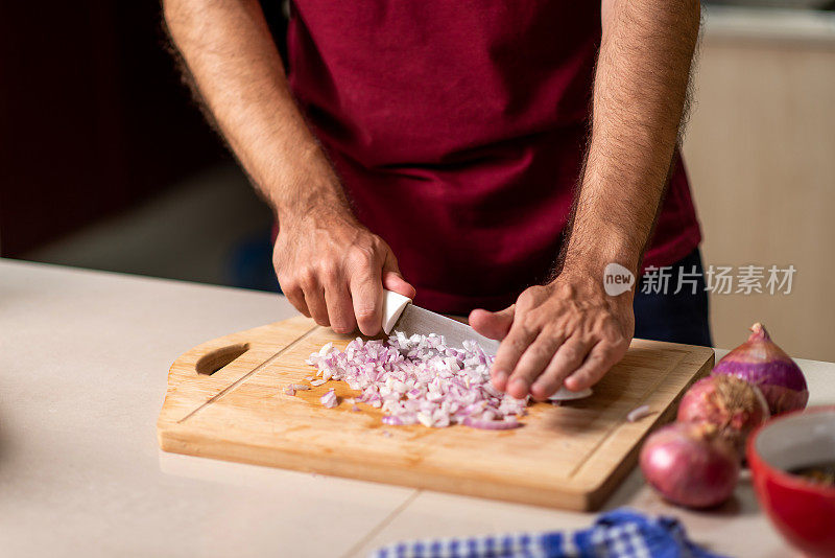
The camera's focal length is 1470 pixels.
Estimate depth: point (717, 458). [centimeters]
~111.9 cm
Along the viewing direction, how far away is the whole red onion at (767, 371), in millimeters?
~1235 mm
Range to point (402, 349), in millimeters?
~1418 mm
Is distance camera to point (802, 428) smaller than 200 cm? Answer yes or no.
yes
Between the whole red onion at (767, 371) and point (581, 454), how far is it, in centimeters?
~17.3 cm
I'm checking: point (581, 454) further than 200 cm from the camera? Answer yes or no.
no
